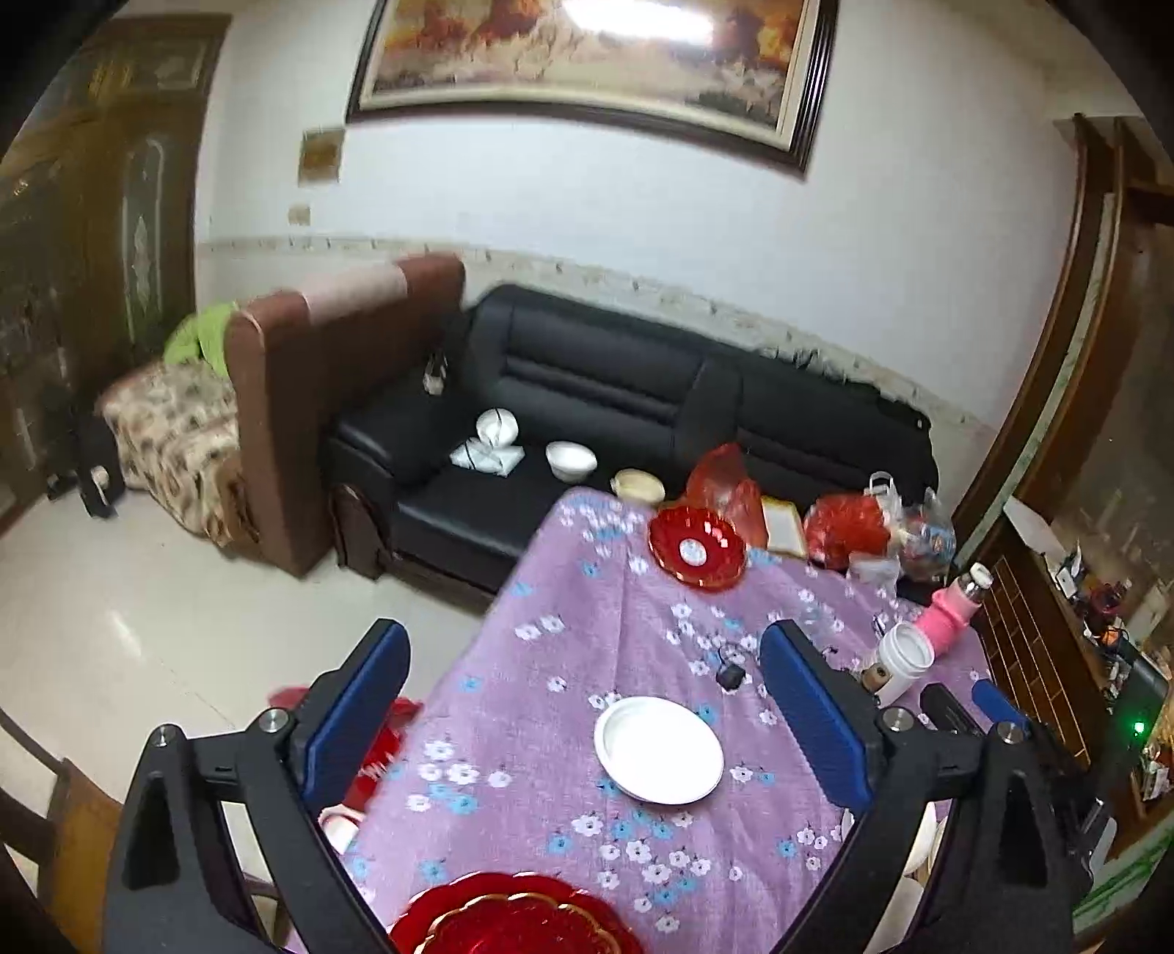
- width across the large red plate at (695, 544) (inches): 6.4
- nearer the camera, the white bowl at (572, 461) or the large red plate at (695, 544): large red plate
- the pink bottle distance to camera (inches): 20.5
